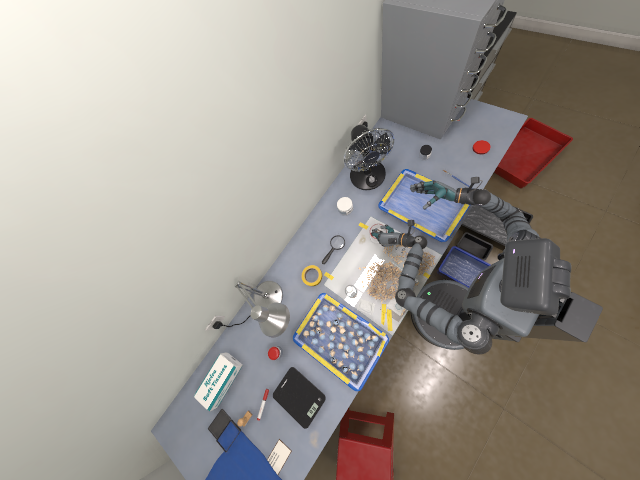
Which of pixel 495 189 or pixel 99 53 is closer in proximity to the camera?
pixel 99 53

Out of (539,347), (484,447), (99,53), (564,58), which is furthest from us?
(564,58)

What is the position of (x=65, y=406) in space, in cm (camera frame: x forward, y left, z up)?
(80.6, 82.3, -53.8)

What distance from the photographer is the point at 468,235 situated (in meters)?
1.925

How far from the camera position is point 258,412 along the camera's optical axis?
3.973 feet

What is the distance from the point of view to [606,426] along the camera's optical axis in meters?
1.473

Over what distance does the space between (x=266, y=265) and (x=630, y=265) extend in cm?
243.1

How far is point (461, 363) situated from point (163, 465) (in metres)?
2.120

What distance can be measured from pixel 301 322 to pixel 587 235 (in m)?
2.150

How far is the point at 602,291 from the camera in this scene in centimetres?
168.2

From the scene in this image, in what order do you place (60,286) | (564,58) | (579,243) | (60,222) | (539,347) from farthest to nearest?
(564,58), (579,243), (539,347), (60,286), (60,222)

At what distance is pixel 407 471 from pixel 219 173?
207.9 cm

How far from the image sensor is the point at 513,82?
2.327m

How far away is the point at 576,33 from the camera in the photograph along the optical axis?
7.534 ft

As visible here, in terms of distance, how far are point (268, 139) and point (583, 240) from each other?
7.552 feet

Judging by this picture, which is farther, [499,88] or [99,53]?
[499,88]

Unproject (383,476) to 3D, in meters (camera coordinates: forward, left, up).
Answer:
(1.268, -0.323, -1.203)

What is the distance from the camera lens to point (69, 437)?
0.886 metres

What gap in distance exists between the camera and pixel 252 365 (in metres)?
1.287

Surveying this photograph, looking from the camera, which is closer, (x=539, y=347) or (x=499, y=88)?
(x=539, y=347)

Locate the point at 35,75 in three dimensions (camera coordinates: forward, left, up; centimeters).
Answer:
(42.0, 48.0, 27.7)

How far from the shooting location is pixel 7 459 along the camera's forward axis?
0.736 meters

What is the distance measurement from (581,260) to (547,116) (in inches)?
50.29
